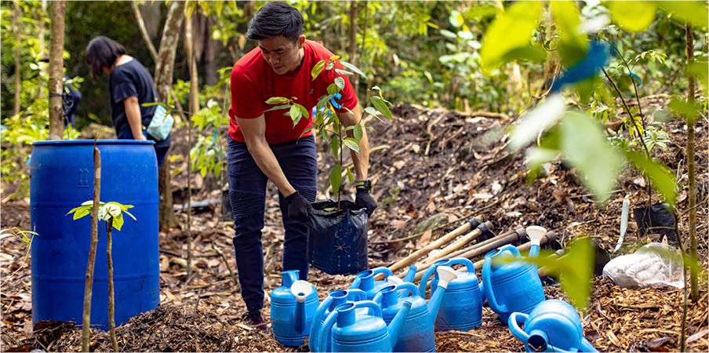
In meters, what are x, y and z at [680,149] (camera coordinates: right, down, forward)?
(1.77, -0.15, 3.38)

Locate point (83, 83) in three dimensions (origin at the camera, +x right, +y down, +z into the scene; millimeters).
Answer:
(-5401, -1852, 12438)

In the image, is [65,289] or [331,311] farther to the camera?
[65,289]

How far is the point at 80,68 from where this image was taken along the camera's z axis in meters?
12.3

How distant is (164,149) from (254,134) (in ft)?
6.85

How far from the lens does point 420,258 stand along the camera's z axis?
145 inches

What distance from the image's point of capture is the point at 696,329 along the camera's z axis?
202cm

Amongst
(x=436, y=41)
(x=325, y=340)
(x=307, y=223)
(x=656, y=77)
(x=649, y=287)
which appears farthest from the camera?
(x=436, y=41)

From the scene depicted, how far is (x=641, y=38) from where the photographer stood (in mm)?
6727

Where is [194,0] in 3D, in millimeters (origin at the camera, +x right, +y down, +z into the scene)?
(-1079, -1190, 4219)

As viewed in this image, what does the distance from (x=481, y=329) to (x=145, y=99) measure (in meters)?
3.07

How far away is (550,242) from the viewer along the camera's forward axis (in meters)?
2.90

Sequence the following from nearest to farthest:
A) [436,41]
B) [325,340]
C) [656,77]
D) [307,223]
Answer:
[325,340] < [307,223] < [656,77] < [436,41]

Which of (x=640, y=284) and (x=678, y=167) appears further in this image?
(x=678, y=167)

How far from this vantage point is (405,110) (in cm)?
640

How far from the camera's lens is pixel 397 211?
4941 millimetres

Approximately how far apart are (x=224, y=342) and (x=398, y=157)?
335 cm

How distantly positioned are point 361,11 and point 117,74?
2.68m

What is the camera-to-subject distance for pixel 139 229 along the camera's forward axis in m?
2.87

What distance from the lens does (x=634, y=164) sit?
0.63 meters

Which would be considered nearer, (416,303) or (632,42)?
(416,303)

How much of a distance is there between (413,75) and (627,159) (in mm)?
7386

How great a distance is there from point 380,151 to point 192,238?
6.32ft
